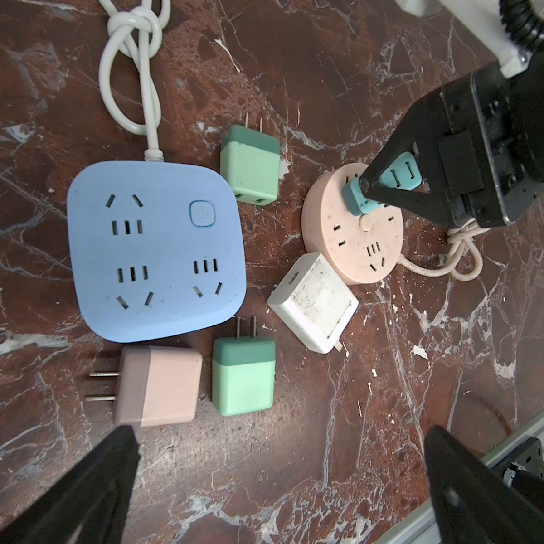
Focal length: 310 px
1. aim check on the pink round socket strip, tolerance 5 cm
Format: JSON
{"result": false}
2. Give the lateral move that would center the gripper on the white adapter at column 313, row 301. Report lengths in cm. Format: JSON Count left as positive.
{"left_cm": -2.6}
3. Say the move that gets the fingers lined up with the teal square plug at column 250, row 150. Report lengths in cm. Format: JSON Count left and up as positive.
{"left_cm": 2.1, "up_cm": 6.2}
